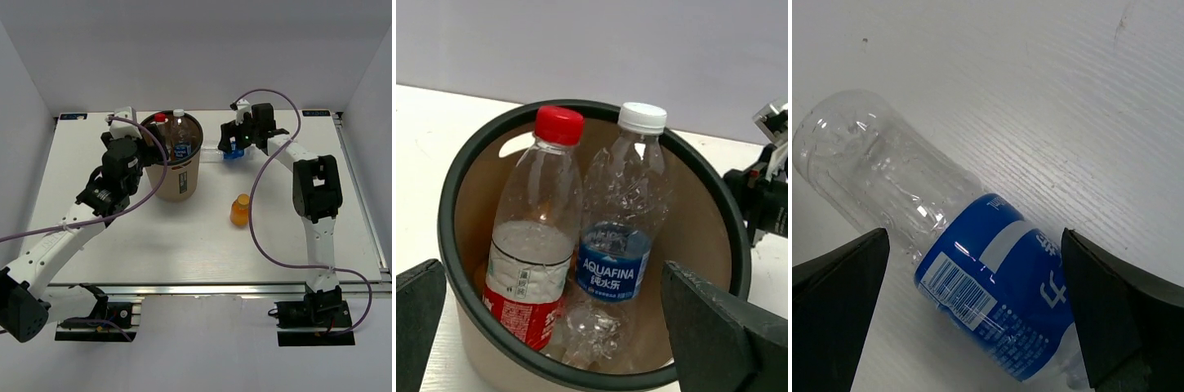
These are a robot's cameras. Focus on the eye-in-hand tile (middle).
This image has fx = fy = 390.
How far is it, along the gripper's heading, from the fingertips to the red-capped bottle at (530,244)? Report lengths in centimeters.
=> 7.9 cm.
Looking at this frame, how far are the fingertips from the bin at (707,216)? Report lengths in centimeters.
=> 17.6 cm.
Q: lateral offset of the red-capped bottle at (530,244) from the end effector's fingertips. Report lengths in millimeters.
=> Left 19 mm.
